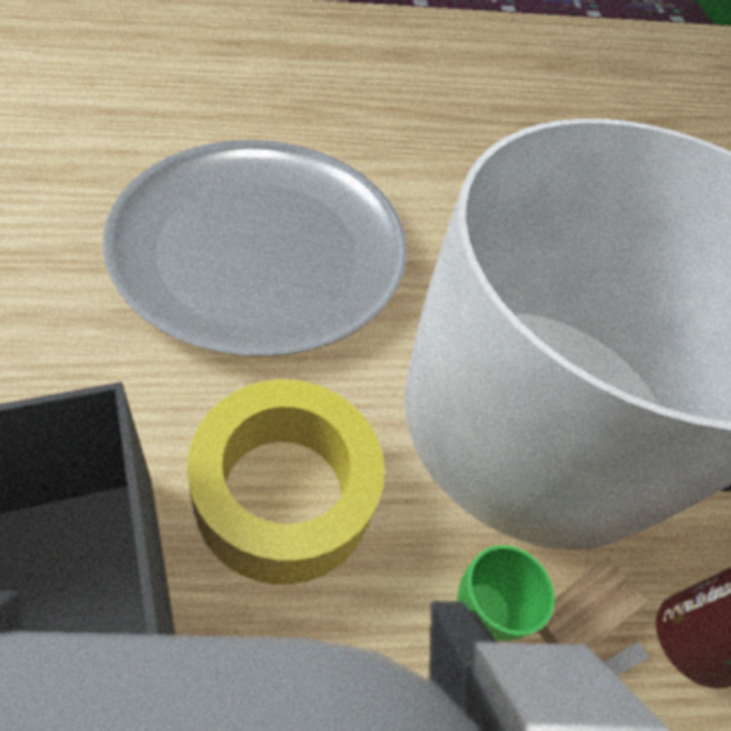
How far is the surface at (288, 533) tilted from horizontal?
0 degrees
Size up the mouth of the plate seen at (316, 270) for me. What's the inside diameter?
239 millimetres
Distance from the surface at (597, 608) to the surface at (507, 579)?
54 millimetres
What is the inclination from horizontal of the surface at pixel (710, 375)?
86 degrees
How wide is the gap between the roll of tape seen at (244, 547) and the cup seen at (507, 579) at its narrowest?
59 millimetres
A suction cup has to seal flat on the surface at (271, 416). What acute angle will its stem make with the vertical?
90 degrees
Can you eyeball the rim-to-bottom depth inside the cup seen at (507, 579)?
46 millimetres
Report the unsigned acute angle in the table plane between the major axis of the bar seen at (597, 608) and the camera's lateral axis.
36 degrees
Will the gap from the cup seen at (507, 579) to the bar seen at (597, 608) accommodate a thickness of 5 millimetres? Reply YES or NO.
YES
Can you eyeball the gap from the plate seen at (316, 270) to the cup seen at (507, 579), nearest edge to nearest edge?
177 millimetres
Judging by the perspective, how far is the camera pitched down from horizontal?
54 degrees
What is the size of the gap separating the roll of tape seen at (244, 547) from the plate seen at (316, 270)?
38 millimetres
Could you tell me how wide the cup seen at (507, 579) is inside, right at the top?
43 millimetres
